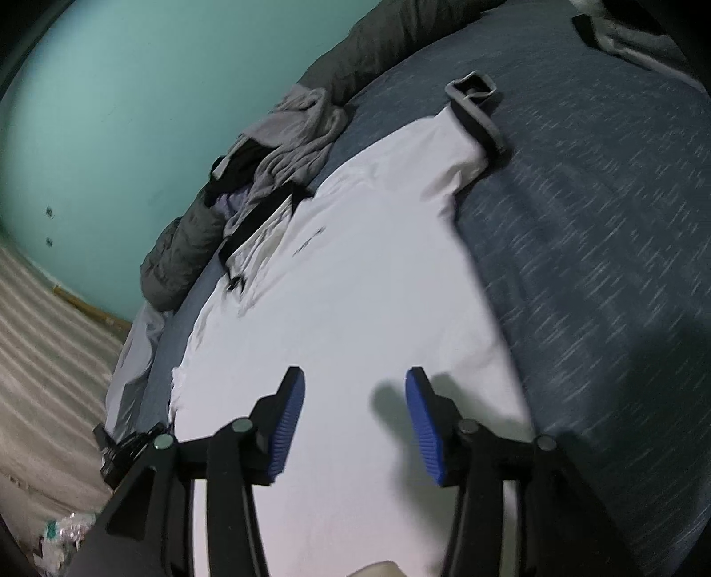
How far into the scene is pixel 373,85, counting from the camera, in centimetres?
57.1cm
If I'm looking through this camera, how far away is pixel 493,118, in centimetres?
18.9cm
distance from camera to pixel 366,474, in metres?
0.118m
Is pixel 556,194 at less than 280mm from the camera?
yep
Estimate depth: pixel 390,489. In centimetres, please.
10.5cm
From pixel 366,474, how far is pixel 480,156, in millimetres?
217mm
